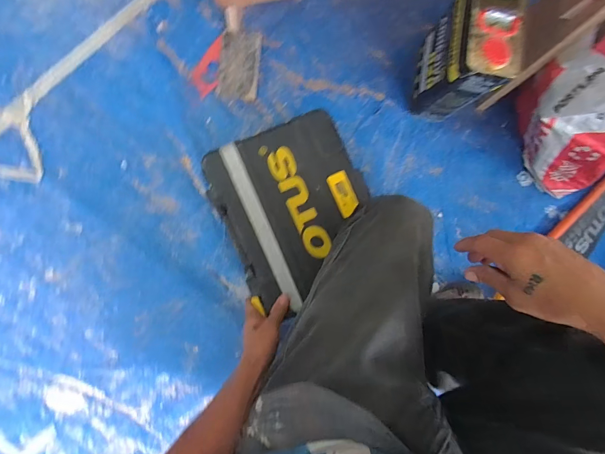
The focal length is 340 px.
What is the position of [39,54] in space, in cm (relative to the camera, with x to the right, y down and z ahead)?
(-49.3, -32.8, 66.4)

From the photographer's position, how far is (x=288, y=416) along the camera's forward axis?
415mm

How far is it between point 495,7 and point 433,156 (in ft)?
0.991

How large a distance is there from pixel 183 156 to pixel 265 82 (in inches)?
8.71

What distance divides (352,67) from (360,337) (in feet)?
1.800

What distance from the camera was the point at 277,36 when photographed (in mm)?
681

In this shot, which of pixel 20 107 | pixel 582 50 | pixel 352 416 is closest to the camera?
pixel 352 416

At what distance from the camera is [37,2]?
65.4 centimetres

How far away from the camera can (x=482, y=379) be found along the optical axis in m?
0.474

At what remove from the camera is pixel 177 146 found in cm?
68.4

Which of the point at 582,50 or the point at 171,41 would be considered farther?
the point at 171,41

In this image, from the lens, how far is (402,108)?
70.4cm

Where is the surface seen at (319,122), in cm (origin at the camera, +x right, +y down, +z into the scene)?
(3.2, -19.0, 60.4)

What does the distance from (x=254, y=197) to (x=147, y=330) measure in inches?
13.15

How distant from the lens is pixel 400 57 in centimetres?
69.4

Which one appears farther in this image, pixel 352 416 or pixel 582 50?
pixel 582 50

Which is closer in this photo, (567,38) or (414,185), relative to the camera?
(567,38)

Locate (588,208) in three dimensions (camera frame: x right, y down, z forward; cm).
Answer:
(64.2, -4.3, 72.0)

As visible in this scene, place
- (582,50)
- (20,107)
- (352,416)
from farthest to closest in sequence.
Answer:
(20,107)
(582,50)
(352,416)

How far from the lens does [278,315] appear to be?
59.2 centimetres

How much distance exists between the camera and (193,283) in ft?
2.274

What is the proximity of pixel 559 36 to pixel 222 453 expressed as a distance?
2.442 ft

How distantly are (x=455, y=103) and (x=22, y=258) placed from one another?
33.69 inches
